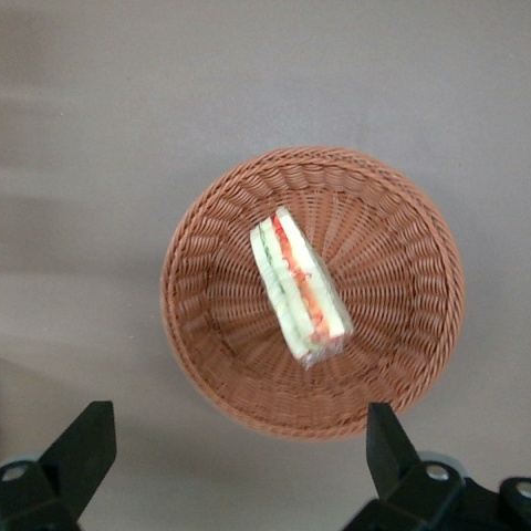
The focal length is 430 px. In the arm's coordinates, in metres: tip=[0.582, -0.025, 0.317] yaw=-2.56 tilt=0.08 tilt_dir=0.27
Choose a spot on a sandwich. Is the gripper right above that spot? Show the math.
Sandwich: pixel (299, 290)
Going straight down, the gripper lands at: (278, 296)
Offset right in the picture ~ 0.018 m
Offset up in the picture ~ 0.005 m
Picture right, in the arm's axes = (cos(yaw), sin(yaw)) = (cos(-2.56), sin(-2.56)) = (-0.836, -0.549)
Picture up, in the arm's axes = (-sin(yaw), cos(yaw)) = (0.549, -0.836)
Move = offset right * picture right + offset up * picture up = 0.018 * (-0.836, -0.549) + 0.005 * (0.549, -0.836) = (-0.012, -0.014) m
Target = tip + move = (0.582, -0.025) + (-0.012, -0.014) = (0.570, -0.039) m
Distance to move = sqrt((-0.012)**2 + (-0.014)**2) = 0.018 m
Lined up (within 0.02 m)? 0.018 < 0.02, so yes
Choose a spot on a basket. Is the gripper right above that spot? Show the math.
Basket: pixel (396, 232)
Going straight down, the gripper lands at: (278, 296)
Offset right in the picture ~ 0.117 m
Offset up in the picture ~ 0.049 m
Picture right, in the arm's axes = (cos(yaw), sin(yaw)) = (cos(-2.56), sin(-2.56)) = (-0.836, -0.549)
Picture up, in the arm's axes = (-sin(yaw), cos(yaw)) = (0.549, -0.836)
Move = offset right * picture right + offset up * picture up = 0.117 * (-0.836, -0.549) + 0.049 * (0.549, -0.836) = (-0.071, -0.105) m
Target = tip + move = (0.582, -0.025) + (-0.071, -0.105) = (0.511, -0.130) m
Distance to move = sqrt((-0.071)**2 + (-0.105)**2) = 0.127 m
Lined up (within 0.02 m)? 0.127 >= 0.02, so no
